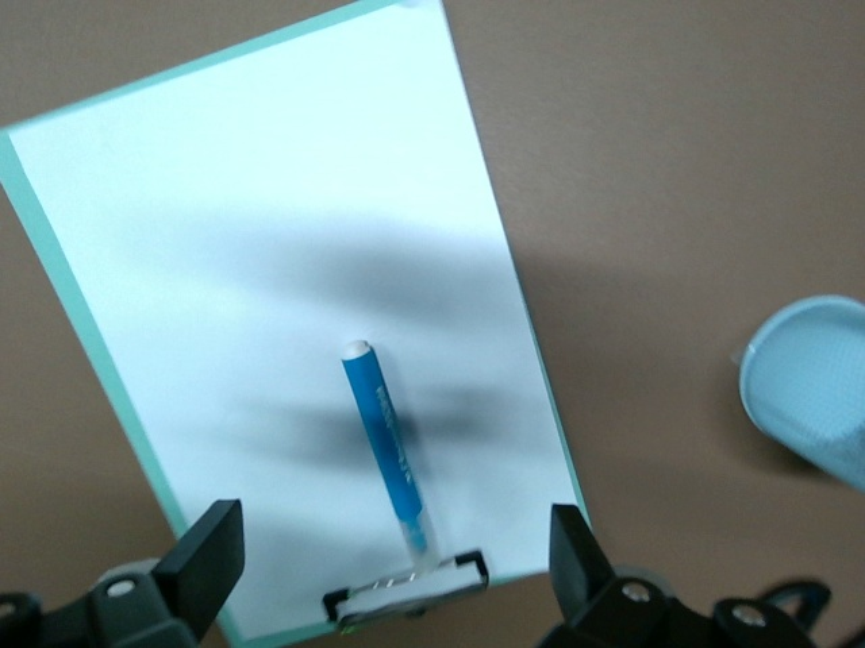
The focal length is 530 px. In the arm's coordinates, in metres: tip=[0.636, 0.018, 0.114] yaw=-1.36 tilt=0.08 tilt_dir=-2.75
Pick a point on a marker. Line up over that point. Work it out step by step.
Marker: at (385, 451)
Spot straight below the gripper: (409, 399)
Offset right in the picture ≈ -0.012 m
Offset up in the picture ≈ -0.024 m
Picture right, in the arm's axes = (cos(yaw), sin(yaw)) = (cos(-1.36), sin(-1.36)) = (0.209, -0.978)
Picture up, in the arm's axes = (-sin(yaw), cos(yaw)) = (0.978, 0.209)
Move = offset right · picture right + offset up · picture up = -0.012 · (0.209, -0.978) + (-0.024) · (0.978, 0.209) = (-0.026, 0.007) m
New position = tip + move = (0.636, 0.018) + (-0.026, 0.007) = (0.610, 0.025) m
Length of the move = √((-0.026)² + 0.007²) = 0.027 m
Already lined up (within 0.02 m)? 0.027 ≥ 0.02, so no
